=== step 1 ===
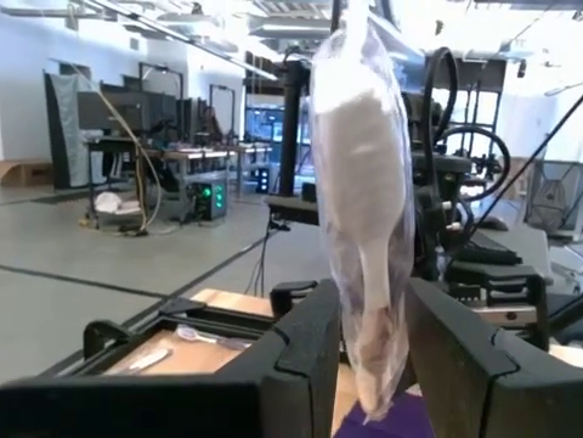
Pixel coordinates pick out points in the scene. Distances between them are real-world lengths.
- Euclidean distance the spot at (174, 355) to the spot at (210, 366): 0.06 metres
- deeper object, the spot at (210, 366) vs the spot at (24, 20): the spot at (24, 20)
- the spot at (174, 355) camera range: 0.60 metres
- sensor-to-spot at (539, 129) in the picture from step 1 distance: 4.41 metres
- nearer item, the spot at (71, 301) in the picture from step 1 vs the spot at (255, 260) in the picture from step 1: the spot at (71, 301) in the picture from step 1
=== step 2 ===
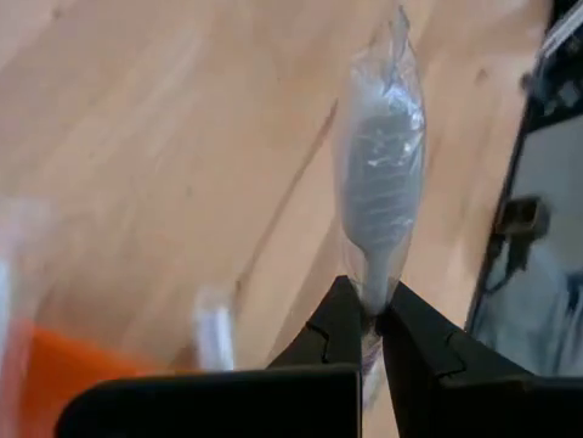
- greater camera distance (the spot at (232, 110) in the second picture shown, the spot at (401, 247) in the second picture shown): the spot at (232, 110) in the second picture shown
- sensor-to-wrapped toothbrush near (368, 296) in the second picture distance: 0.09 metres
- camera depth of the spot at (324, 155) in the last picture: 0.34 metres
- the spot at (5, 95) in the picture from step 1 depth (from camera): 5.76 metres
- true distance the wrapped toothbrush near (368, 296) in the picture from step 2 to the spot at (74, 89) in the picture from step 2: 0.25 metres
